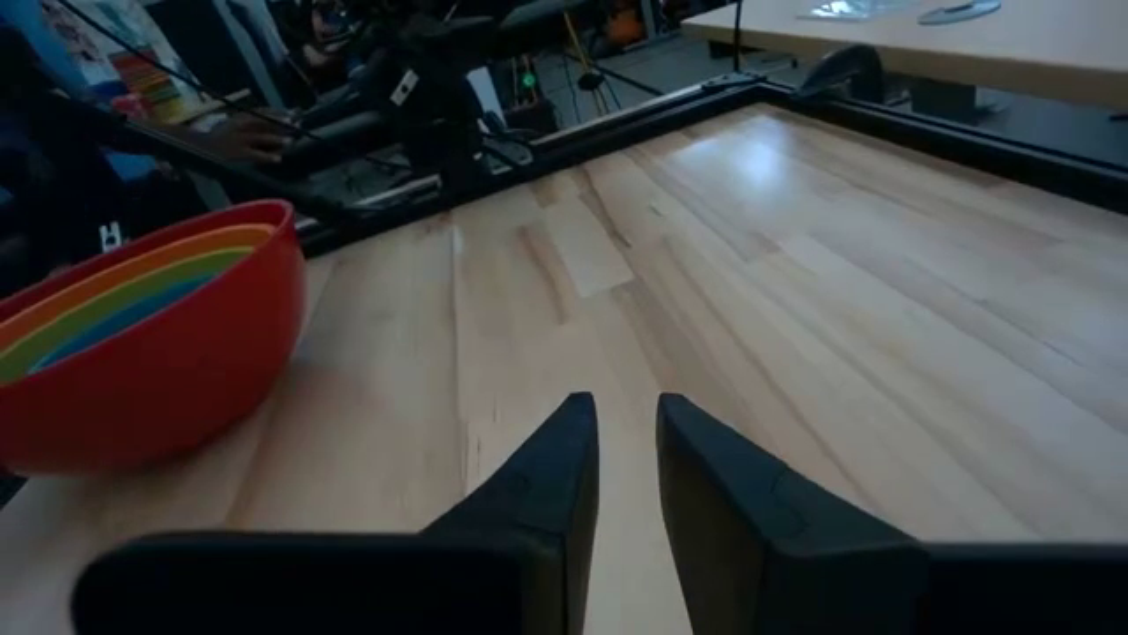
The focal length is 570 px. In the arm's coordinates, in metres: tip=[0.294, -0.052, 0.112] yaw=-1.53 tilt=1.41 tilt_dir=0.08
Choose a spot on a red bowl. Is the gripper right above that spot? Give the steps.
Red bowl: pixel (138, 397)
Where the gripper would land: below the picture
Offset right in the picture ≈ -0.273 m
Offset up in the picture ≈ 0.167 m
Picture right, in the arm's axes = (cos(yaw), sin(yaw)) = (cos(-1.53), sin(-1.53)) = (0.041, -0.999)
Picture up, in the arm's axes = (-sin(yaw), cos(yaw)) = (0.999, 0.041)
Move = offset right × picture right + offset up × picture up = -0.273 × (0.041, -0.999) + 0.167 × (0.999, 0.041) = (0.156, 0.280) m
Goal = tip + move = (0.294, -0.052) + (0.156, 0.280) = (0.450, 0.228) m
Distance to move = √(0.156² + 0.280²) = 0.321 m
Lined up (within 0.02 m)? 0.321 ≥ 0.02, so no
